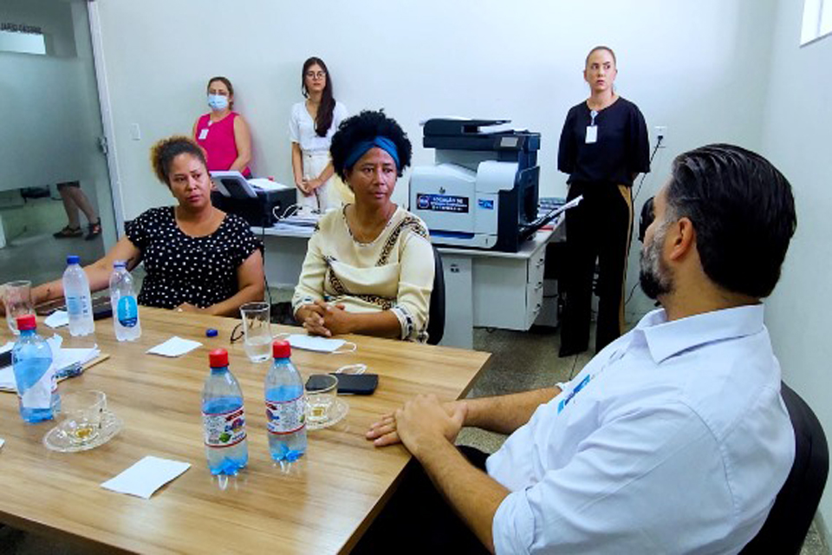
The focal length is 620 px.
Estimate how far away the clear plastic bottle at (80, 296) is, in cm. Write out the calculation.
Edge pixels: (73, 255), (81, 337)
True size ≈ 23.7 cm
Size in pixels = √((81 - 73)² + (337 - 255)²) = 82 px
Distance from the camera = focal length × true size / size in pixels = 620 × 23.7 / 82 = 179.2 cm
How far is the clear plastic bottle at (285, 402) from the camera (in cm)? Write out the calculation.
Edge pixels: (279, 339), (290, 463)
True size ≈ 21.8 cm
Size in pixels = √((290 - 279)² + (463 - 339)²) = 124 px
Distance from the camera = focal length × true size / size in pixels = 620 × 21.8 / 124 = 109.0 cm
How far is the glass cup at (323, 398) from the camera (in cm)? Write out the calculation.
Edge pixels: (320, 373), (320, 428)
True size ≈ 11.5 cm
Size in pixels = 428 - 373 = 55 px
Distance from the camera = focal length × true size / size in pixels = 620 × 11.5 / 55 = 129.6 cm
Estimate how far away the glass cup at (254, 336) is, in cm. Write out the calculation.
Edge pixels: (254, 302), (260, 362)
True size ≈ 16.3 cm
Size in pixels = √((260 - 254)² + (362 - 302)²) = 60 px
Distance from the camera = focal length × true size / size in pixels = 620 × 16.3 / 60 = 168.4 cm
